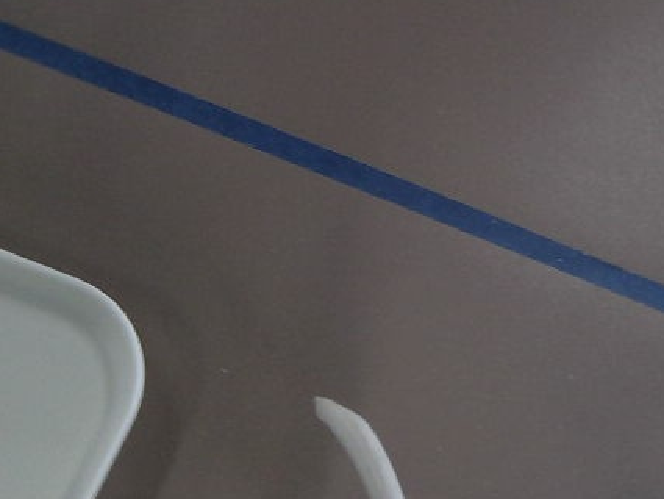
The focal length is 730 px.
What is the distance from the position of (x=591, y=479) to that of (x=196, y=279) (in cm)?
14.9

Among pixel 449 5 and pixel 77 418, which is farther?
pixel 449 5

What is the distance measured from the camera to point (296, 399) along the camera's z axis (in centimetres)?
23.6

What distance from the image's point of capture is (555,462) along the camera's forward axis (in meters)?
0.238

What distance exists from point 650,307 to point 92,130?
8.13 inches

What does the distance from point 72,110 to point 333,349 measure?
0.121m

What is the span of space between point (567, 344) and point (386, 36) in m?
0.132

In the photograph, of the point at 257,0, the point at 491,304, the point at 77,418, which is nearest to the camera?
the point at 77,418

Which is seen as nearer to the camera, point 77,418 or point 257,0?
point 77,418

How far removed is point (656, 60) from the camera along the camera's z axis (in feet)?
0.945

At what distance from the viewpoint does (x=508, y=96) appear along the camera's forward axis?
276 mm

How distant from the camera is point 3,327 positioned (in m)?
0.232

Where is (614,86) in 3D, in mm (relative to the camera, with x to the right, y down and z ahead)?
(111, -64, 282)

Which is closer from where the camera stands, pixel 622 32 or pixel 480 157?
pixel 480 157

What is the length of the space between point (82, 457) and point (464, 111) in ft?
0.581

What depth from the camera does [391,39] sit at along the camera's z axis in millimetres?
278

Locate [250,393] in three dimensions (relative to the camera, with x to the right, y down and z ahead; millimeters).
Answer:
(-26, 47, 235)

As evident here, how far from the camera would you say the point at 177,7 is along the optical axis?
0.893 feet

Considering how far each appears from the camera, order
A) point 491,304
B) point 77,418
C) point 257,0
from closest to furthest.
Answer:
point 77,418, point 491,304, point 257,0

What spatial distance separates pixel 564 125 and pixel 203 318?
0.499ft

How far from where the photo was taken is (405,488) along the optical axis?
0.757 feet

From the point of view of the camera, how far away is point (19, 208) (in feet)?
0.804

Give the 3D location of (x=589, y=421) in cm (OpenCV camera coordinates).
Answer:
(8.9, 5.9, 24.3)
